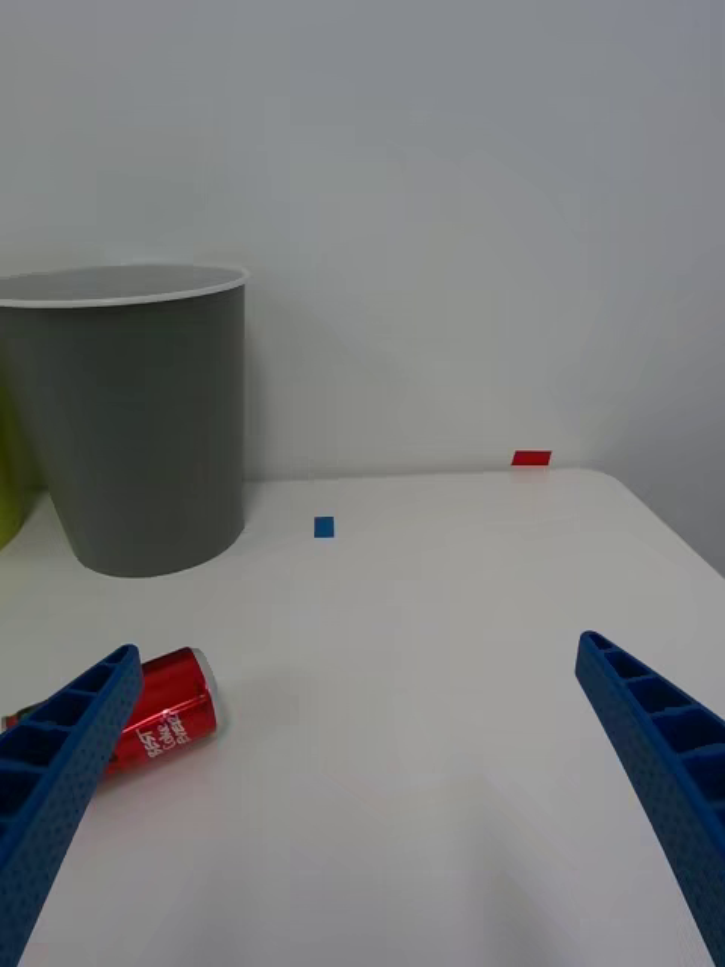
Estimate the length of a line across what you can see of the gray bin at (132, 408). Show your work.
Real span ≈ 28.2 cm
Edges: (123, 266), (123, 574)
Span in the image = 574 - 266 = 308 px
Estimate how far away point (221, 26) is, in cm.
46.7
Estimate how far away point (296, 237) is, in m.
0.55
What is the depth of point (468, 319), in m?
0.60
